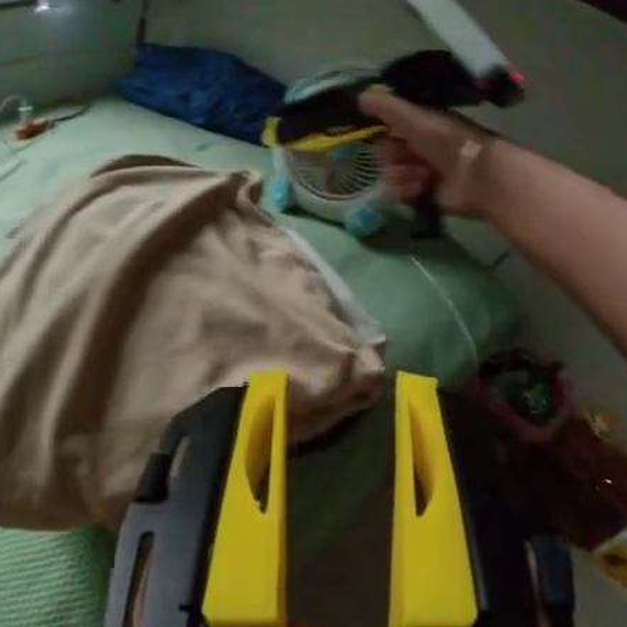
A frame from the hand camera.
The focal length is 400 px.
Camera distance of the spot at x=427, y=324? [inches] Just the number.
24.6
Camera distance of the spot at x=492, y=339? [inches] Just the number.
28.6
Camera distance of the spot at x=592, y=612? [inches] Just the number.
29.6
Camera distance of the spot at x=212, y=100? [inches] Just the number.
48.9
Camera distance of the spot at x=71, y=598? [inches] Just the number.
10.1
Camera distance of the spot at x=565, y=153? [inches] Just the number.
30.7
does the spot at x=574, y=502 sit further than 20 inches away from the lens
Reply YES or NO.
YES
